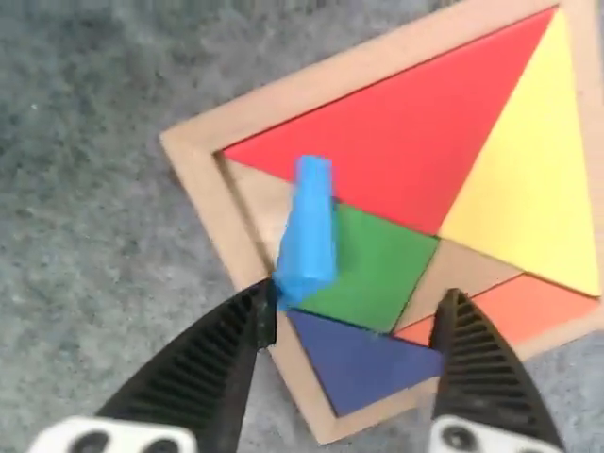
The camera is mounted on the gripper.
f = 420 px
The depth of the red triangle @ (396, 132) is 12.3 centimeters.
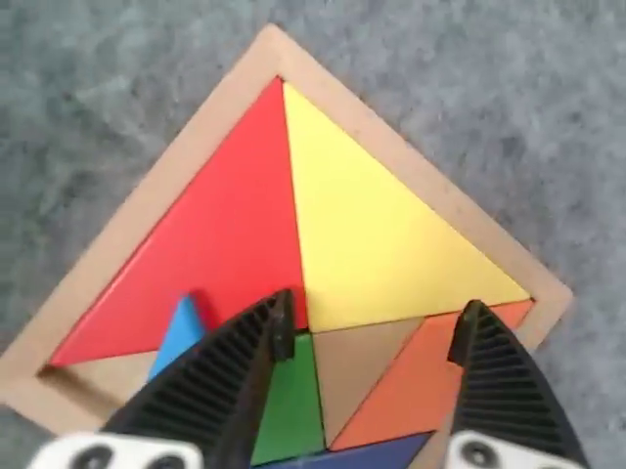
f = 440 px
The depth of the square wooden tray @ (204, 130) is 12.1 centimeters.
